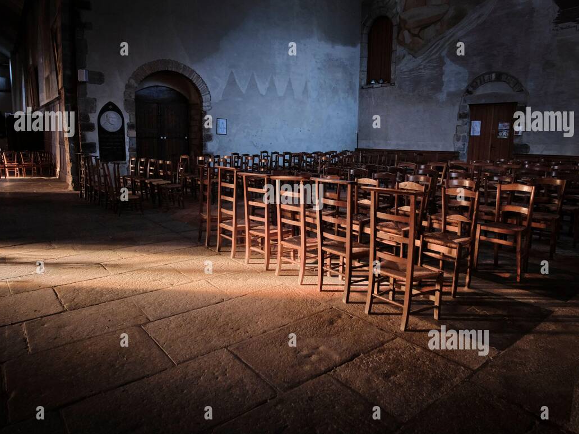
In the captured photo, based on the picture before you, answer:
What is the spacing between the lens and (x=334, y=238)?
333cm

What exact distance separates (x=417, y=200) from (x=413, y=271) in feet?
2.23

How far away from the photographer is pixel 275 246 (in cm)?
456

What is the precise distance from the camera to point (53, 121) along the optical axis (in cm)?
1165

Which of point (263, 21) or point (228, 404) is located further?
point (263, 21)

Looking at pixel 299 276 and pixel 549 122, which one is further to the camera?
pixel 549 122

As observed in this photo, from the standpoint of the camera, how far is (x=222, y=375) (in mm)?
2183

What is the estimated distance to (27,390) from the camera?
6.73 feet

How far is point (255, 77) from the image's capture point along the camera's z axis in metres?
11.6

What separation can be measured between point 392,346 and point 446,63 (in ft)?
36.0

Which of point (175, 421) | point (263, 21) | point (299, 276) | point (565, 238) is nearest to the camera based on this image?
point (175, 421)

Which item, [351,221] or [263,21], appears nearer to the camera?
[351,221]

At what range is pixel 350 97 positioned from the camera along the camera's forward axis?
1373 centimetres

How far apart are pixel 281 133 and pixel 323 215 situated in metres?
9.10

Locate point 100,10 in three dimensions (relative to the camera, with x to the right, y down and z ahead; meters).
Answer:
(-4.02, -4.38, 9.18)

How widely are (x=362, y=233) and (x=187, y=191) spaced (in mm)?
6312

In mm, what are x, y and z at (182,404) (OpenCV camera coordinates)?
(-485, 852, 1941)

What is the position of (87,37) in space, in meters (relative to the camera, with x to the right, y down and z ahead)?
(-4.24, -3.77, 9.07)

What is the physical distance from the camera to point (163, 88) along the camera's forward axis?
1086cm

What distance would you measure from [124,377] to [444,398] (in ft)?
5.14

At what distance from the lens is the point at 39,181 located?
11264 mm

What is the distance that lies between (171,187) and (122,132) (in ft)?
11.4

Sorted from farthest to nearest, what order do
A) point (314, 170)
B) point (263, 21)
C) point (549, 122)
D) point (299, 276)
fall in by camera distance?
point (263, 21) > point (549, 122) > point (314, 170) > point (299, 276)
